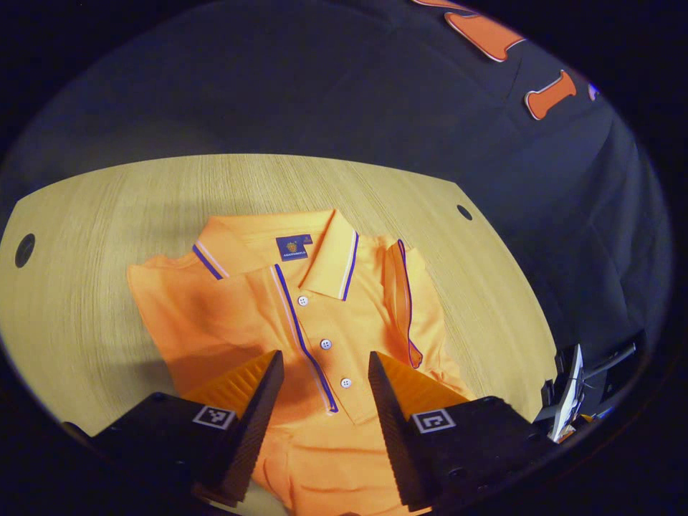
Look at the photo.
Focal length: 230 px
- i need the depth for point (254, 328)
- ~16.3 cm
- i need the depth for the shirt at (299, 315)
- ~18.9 cm
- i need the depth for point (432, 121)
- ~32.8 cm
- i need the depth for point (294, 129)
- ~28.4 cm
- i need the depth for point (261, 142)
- ~28.7 cm
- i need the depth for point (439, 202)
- ~47.6 cm
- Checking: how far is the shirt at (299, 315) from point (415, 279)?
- ~14.1 cm
